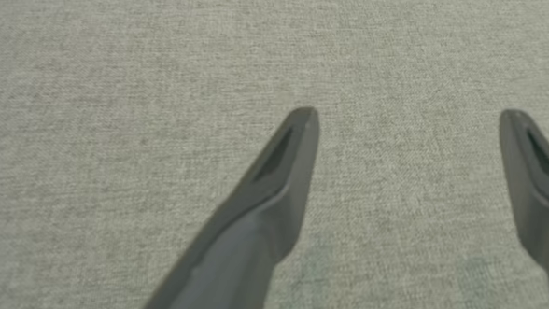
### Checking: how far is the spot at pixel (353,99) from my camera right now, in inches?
about 6.9 in

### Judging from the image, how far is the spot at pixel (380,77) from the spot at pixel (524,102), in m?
about 0.062 m

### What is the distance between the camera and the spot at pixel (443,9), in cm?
about 21.9 cm

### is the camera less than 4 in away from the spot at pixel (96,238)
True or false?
false

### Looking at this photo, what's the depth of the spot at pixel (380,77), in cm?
about 18.5 cm

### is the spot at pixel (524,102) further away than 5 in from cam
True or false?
true

